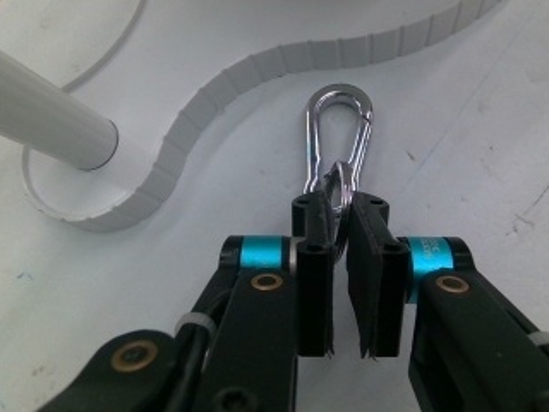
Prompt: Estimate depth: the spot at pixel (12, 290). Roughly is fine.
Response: 14 cm.

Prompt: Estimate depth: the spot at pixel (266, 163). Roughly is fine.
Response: 13 cm.

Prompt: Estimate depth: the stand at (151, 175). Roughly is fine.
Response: 13 cm.

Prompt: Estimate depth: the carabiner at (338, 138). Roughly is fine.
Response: 13 cm.

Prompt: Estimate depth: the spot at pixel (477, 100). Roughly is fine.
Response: 12 cm.

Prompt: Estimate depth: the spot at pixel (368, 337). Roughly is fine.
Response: 8 cm.

